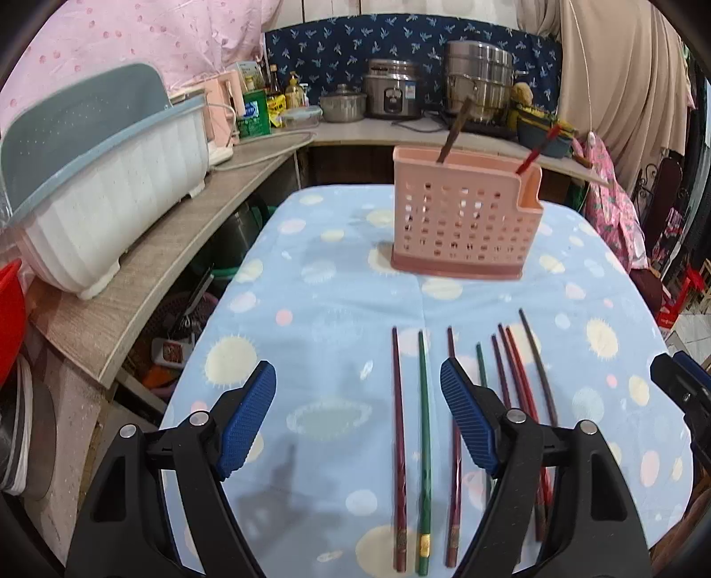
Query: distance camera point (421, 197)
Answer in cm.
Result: Looks like 27.7 cm.
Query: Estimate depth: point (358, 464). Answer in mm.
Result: I'd say 189 mm.
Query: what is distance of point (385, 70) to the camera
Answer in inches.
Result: I'd say 30.8 in.
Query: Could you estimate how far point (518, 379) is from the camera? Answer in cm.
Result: 22.5 cm or so.
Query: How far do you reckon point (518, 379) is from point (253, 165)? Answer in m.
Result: The distance is about 0.600 m.
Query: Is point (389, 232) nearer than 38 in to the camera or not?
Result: yes
